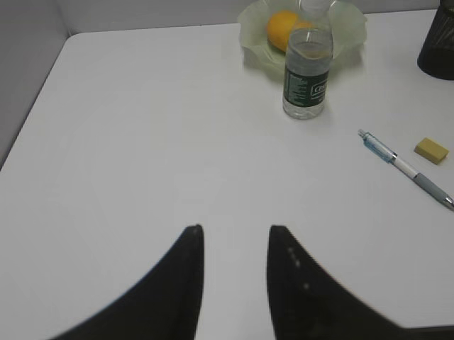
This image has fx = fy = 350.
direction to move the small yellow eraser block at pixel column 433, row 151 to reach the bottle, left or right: left
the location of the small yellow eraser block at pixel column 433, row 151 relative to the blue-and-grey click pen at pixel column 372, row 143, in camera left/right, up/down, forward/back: 66 millimeters to the right, 11 millimeters down and 19 millimeters back
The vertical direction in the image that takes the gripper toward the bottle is up.
